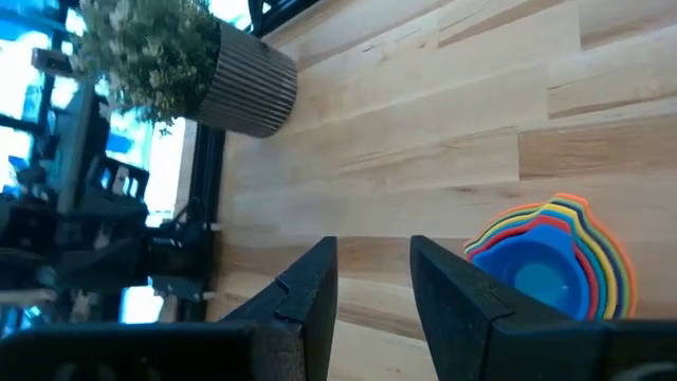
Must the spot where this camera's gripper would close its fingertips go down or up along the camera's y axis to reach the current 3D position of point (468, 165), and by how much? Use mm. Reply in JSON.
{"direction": "up", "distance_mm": 41}

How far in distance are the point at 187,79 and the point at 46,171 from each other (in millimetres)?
830

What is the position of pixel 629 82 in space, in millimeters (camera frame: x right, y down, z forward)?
(188, -72, 223)

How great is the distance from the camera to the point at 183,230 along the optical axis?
1.871ft

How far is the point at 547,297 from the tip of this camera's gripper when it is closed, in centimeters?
12.1

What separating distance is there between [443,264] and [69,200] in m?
0.926

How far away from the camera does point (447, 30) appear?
12.71 inches

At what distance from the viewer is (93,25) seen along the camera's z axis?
340 mm

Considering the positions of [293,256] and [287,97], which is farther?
[287,97]

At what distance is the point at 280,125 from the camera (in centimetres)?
48.2

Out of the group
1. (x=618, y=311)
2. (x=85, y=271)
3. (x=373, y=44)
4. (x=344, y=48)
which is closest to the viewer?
(x=618, y=311)

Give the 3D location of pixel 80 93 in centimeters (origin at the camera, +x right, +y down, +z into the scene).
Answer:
(-64.5, -23.9, 82.5)

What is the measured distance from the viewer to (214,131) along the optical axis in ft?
1.947

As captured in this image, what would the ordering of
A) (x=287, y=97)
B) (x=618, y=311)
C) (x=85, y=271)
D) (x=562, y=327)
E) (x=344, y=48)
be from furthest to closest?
(x=287, y=97) > (x=344, y=48) > (x=85, y=271) > (x=618, y=311) > (x=562, y=327)

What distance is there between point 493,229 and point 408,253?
118 mm

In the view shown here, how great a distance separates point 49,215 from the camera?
0.338 meters

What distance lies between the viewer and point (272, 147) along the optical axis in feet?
1.618

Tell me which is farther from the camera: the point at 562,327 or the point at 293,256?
the point at 293,256

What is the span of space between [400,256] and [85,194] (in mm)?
320

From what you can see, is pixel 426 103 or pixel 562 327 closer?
pixel 562 327

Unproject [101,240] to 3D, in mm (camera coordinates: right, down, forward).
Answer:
(-248, 50, 344)

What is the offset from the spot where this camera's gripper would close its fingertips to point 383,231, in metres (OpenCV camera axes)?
(0.028, 0.021, 0.230)

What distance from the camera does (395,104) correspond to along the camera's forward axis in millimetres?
353

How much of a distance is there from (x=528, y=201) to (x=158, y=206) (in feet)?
2.470

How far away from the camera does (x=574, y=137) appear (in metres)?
0.240

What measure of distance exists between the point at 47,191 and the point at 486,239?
1.049 m

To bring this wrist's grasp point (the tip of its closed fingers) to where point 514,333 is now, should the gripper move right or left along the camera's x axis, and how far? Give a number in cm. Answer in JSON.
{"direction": "right", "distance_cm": 1.6}
